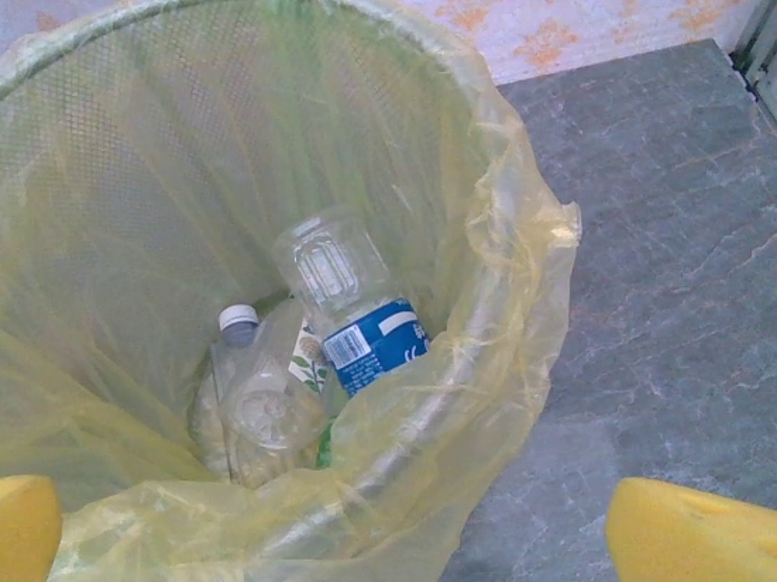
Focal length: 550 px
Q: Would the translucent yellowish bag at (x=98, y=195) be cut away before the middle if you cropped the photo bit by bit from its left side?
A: yes
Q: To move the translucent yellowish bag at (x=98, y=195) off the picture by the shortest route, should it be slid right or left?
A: left
